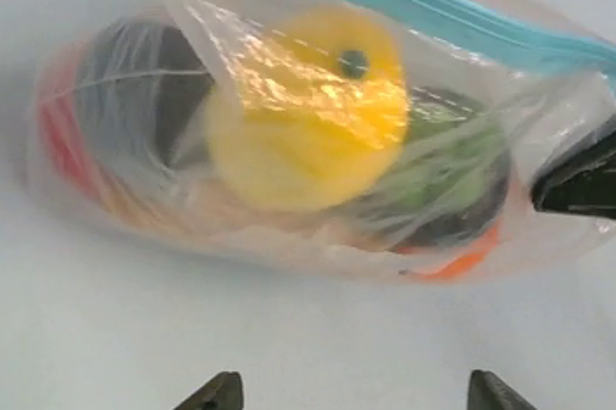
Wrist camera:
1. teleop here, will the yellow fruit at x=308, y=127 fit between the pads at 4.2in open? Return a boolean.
true
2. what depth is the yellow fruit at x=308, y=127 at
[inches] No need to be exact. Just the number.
9
